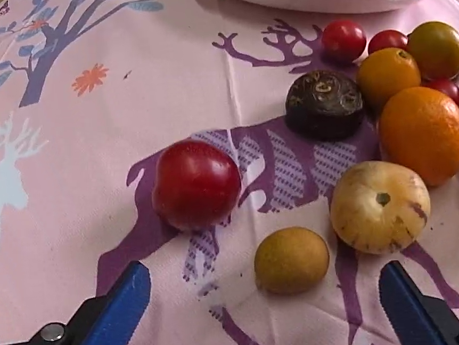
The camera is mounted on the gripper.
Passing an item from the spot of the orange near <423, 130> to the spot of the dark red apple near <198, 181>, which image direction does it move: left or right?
left
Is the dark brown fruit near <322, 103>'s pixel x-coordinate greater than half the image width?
yes
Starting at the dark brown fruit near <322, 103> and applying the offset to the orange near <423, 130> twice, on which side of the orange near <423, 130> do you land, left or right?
right
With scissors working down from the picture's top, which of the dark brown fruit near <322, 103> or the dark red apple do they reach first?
the dark brown fruit
